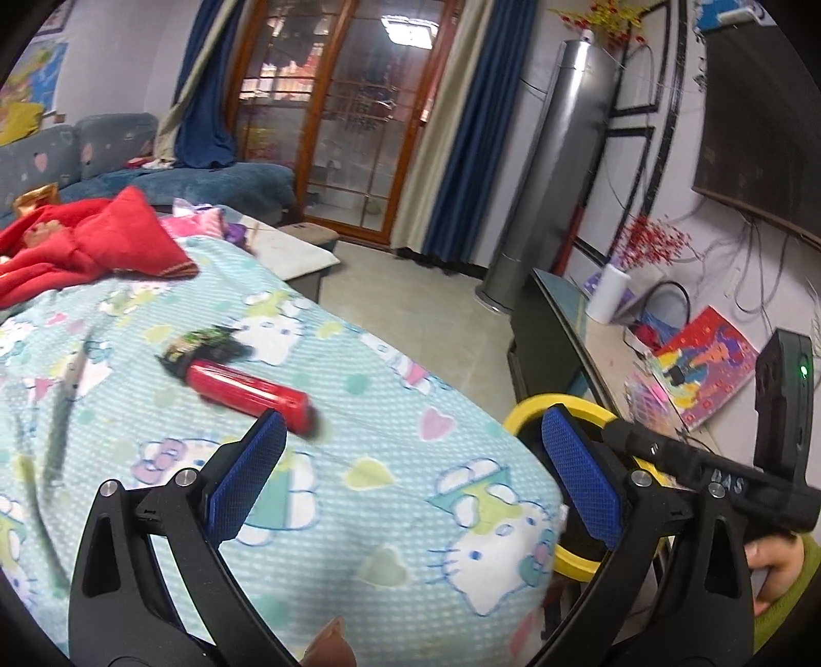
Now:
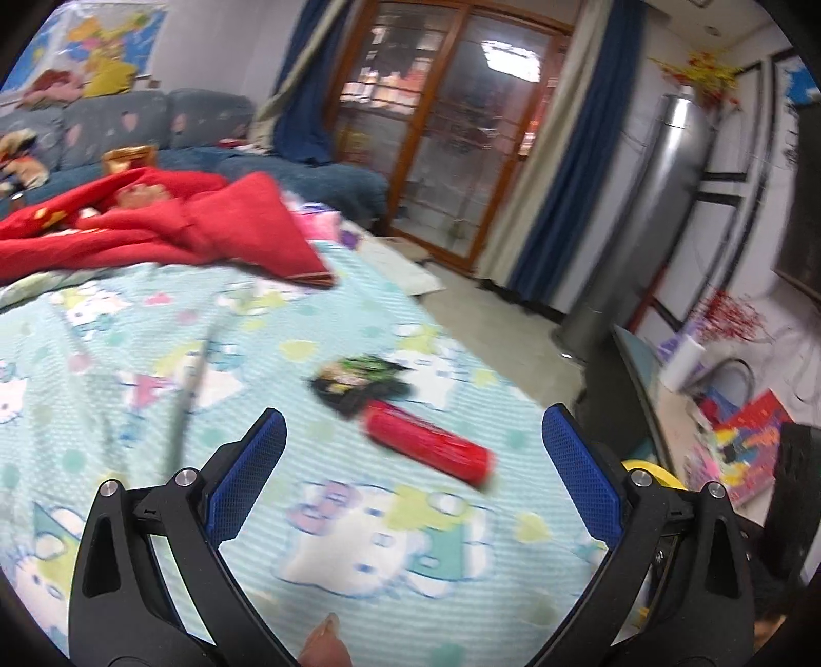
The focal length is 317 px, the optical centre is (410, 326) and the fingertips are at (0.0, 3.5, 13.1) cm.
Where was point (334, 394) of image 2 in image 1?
[172, 363]
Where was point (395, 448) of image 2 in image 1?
[220, 403]
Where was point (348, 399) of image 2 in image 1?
[181, 366]
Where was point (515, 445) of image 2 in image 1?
[355, 389]
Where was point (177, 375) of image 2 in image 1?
[62, 372]
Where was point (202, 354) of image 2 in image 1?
[81, 352]
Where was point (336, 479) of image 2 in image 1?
[173, 436]
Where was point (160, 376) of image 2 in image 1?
[54, 378]
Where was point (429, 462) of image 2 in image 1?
[248, 412]
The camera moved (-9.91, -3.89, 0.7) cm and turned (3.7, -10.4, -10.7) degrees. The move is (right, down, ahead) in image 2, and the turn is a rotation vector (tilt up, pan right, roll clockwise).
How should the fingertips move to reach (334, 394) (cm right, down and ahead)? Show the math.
In image 1: (172, 363)
Lens distortion: too large to triangulate
Estimated depth ≈ 22.5 cm
Right of the camera ≈ -5.6 cm
Down from the camera ≈ 5.0 cm
From the fingertips = (right, down, depth) - fingertips = (-5.6, 5.0, 22.5) - (0.0, 3.5, 13.1) = (-5.6, 1.5, 9.4) cm
Is that point where the fingertips would close? no
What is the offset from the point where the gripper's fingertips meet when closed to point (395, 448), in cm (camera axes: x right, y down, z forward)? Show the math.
In image 1: (220, 403)
Lens distortion: too large to triangulate
Estimated depth ≈ 21.7 cm
Right of the camera ≈ -1.1 cm
Down from the camera ≈ 8.8 cm
From the fingertips = (right, down, depth) - fingertips = (-1.1, 8.8, 21.7) - (0.0, 3.5, 13.1) = (-1.1, 5.3, 8.6) cm
Is that point where the fingertips would close? no
